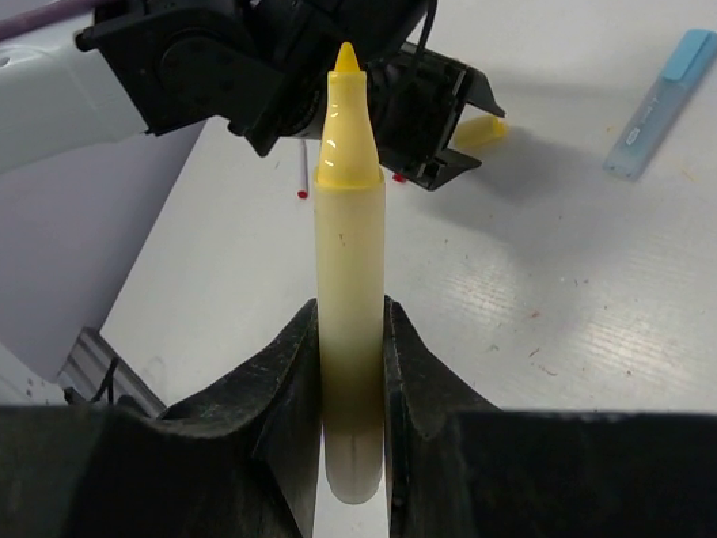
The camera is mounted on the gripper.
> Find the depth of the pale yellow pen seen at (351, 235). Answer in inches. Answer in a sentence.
The camera is separated from the pale yellow pen seen at (351, 235) by 4.1 inches.
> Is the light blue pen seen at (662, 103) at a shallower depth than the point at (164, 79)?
No.
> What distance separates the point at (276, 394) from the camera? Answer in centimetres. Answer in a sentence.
Looking through the camera, the point at (276, 394) is about 8.3 centimetres away.
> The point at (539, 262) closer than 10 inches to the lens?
No.
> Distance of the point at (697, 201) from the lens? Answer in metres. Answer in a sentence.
In this image, the depth of the point at (697, 201) is roughly 0.336 metres.
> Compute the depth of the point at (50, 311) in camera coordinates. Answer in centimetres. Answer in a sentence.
Measured from the camera, the point at (50, 311) is 77.5 centimetres away.
